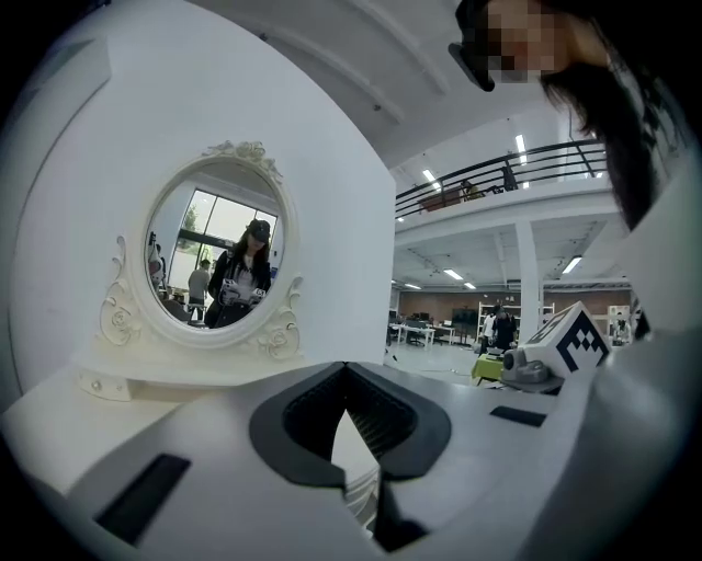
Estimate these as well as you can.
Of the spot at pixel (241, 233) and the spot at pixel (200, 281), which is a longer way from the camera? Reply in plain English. Of the pair the spot at pixel (241, 233) and the spot at pixel (200, 281), the one farther out is the spot at pixel (241, 233).
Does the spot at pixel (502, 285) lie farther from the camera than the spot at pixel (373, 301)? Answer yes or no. Yes.
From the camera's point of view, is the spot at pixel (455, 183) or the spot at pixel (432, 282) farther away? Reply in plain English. Depth comparison of the spot at pixel (432, 282) and the spot at pixel (455, 183): the farther is the spot at pixel (432, 282).
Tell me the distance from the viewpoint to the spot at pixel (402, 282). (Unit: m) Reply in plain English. From the viewpoint of this photo, the spot at pixel (402, 282) is 5.16 meters away.
